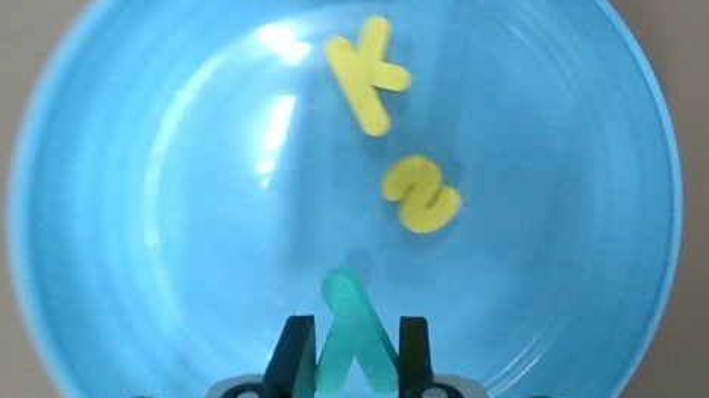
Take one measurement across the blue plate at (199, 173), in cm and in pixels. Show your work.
True size ≈ 19.1 cm
Opposite edges: (17, 149), (676, 153)
Apparent size = sqrt((676 - 17)^2 + (153 - 149)^2) = 659 px
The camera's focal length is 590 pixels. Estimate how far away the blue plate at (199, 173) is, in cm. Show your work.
Distance from the camera = focal length * true size / apparent size = 590 * 19.1 / 659 = 17.1 cm
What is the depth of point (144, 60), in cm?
17.2
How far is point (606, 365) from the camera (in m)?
0.190
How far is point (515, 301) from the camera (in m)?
0.196
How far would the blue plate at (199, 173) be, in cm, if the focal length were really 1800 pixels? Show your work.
Distance from the camera = focal length * true size / apparent size = 1800 * 19.1 / 659 = 52.2 cm
